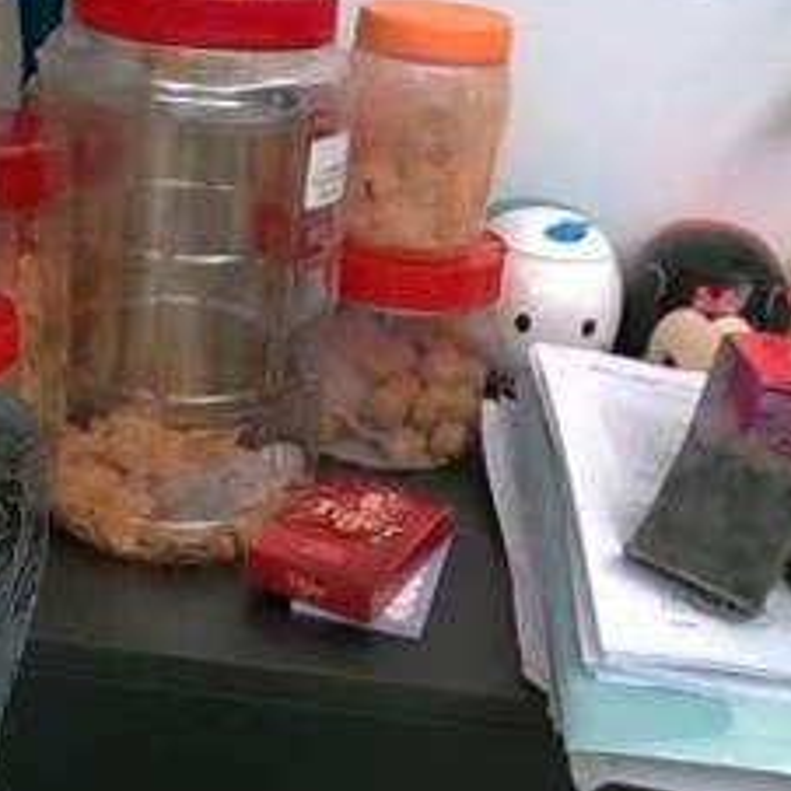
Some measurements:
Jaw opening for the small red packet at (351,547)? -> 6.4 cm
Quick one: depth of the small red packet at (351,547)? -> 61.8 cm
